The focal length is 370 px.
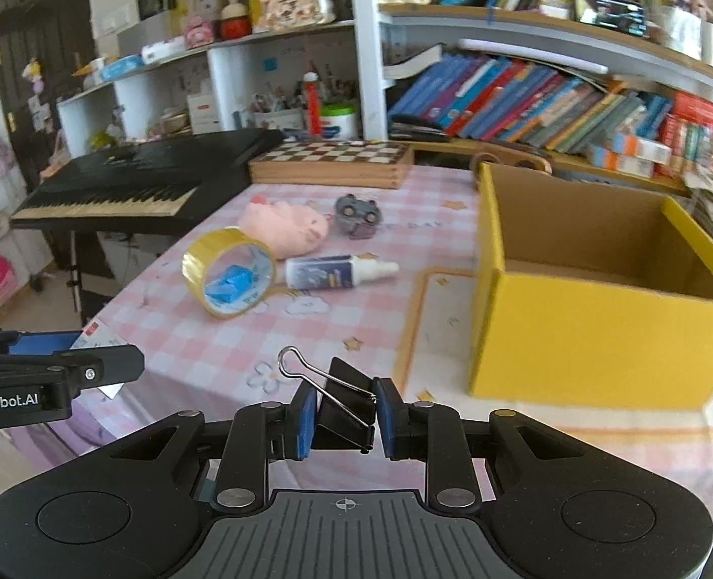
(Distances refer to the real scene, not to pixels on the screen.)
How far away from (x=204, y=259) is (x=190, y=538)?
1.016 ft

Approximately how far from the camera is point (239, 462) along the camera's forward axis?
0.212 feet

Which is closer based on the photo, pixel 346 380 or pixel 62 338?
pixel 346 380

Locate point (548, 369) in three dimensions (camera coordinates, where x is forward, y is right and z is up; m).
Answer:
(0.236, 0.136, -0.055)

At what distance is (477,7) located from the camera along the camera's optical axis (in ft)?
1.673

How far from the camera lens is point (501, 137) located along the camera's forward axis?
70.7 cm

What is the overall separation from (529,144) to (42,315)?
2.398m

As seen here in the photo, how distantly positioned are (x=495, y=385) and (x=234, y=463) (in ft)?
0.778

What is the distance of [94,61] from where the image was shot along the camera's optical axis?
839mm

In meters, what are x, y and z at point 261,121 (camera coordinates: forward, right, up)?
(0.907, -0.250, 0.449)

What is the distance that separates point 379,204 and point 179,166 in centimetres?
46.8

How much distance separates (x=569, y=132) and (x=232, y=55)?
83.4 centimetres

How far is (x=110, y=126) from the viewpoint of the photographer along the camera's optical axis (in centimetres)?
98.2

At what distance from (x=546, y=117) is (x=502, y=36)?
0.207 m

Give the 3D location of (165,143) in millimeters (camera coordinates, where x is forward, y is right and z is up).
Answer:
(838, -496, 385)

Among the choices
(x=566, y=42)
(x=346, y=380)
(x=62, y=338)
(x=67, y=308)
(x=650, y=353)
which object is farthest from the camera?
(x=67, y=308)

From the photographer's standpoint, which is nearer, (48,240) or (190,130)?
(190,130)

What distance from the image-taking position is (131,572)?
3.3 centimetres

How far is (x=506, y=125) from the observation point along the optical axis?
0.688 meters

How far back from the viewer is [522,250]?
0.411 meters

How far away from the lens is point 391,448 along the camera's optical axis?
9.1cm

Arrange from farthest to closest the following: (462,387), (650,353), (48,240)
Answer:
(48,240), (462,387), (650,353)

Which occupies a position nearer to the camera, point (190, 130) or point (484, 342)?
point (484, 342)
